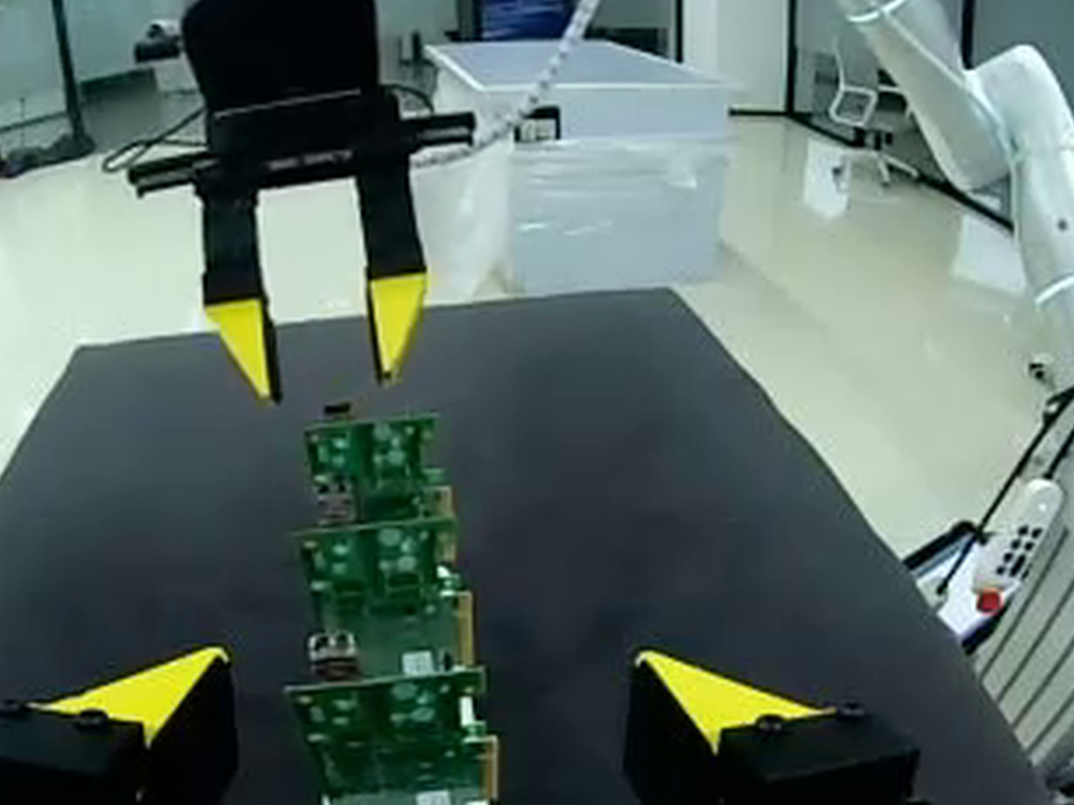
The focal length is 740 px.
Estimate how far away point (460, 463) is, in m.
0.572
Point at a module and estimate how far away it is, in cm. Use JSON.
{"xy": [400, 743], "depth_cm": 24.2}
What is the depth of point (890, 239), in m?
3.168
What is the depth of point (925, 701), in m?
0.340
